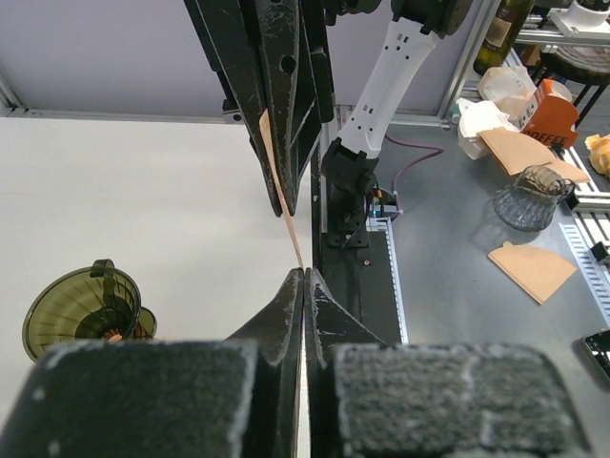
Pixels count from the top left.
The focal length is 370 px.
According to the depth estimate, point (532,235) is 69.9cm from the camera.
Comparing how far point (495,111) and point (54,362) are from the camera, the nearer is point (54,362).
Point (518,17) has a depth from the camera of 89.3cm.
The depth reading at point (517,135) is 77.0cm.
